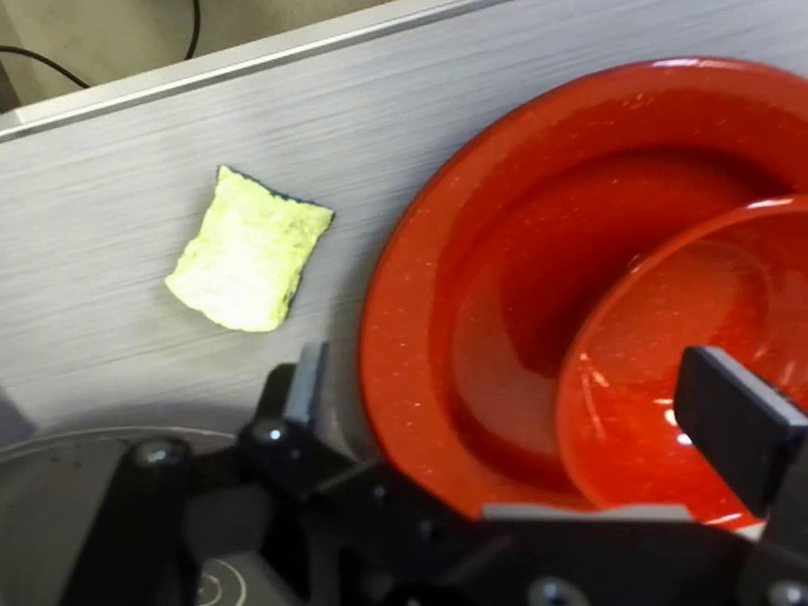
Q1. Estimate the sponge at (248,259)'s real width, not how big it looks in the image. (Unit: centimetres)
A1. About 4.9 centimetres.

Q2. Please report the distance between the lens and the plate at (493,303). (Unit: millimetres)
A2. The depth is 301 millimetres.

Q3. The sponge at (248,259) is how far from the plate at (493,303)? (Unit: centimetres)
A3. About 11.5 centimetres apart.

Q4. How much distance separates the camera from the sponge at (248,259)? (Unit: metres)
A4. Close to 0.286 metres.

